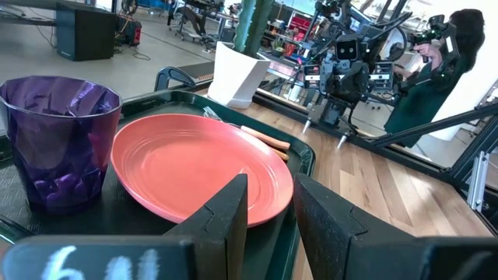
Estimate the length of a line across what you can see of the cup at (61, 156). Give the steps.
Physical size ≈ 13.5 cm
Edge pixels: (61, 76), (61, 215)
Apparent size = 215 − 76 = 139 px
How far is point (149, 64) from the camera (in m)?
3.682
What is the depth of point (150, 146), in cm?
37.1
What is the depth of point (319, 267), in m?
0.079
